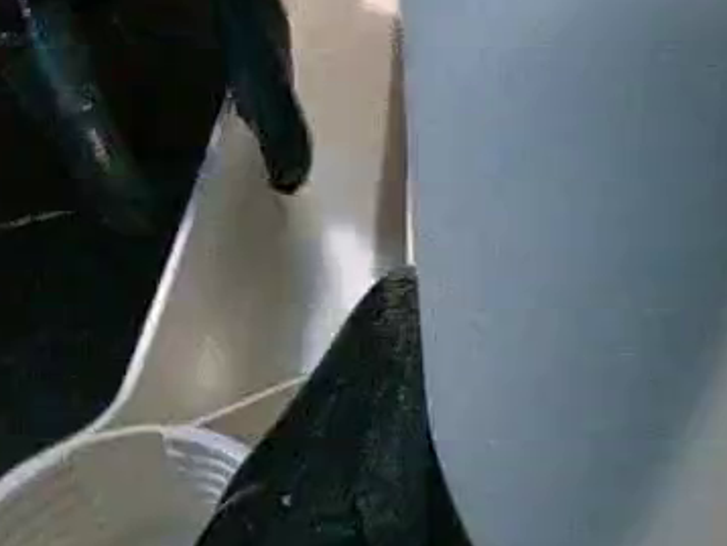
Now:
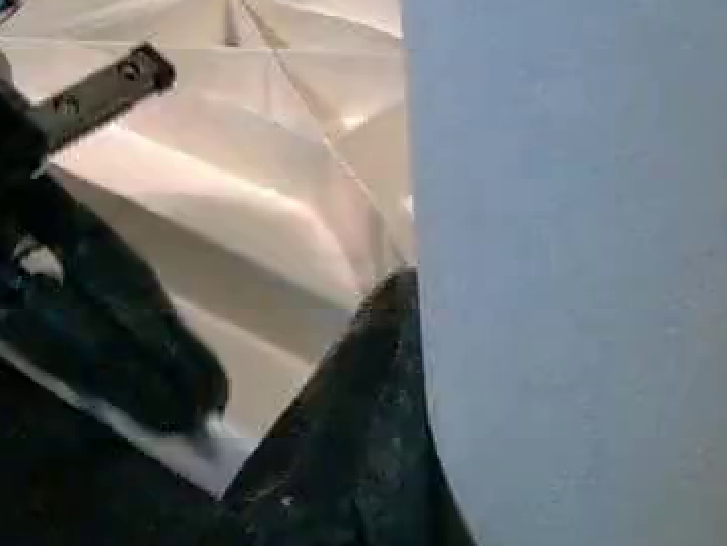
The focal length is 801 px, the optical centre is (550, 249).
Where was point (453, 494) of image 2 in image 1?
on the gripper
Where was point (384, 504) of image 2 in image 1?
on the gripper
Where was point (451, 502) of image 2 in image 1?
on the gripper
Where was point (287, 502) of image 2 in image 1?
on the gripper
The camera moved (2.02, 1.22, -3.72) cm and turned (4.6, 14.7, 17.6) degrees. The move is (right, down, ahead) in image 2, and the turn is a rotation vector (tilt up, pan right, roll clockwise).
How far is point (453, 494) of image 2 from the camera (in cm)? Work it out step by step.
Match in image 1: it moves with the camera, so can't triangulate
Estimated depth ~ 6.9 cm
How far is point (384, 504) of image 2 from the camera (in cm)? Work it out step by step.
Match in image 1: it moves with the camera, so can't triangulate
Estimated depth ~ 6.0 cm
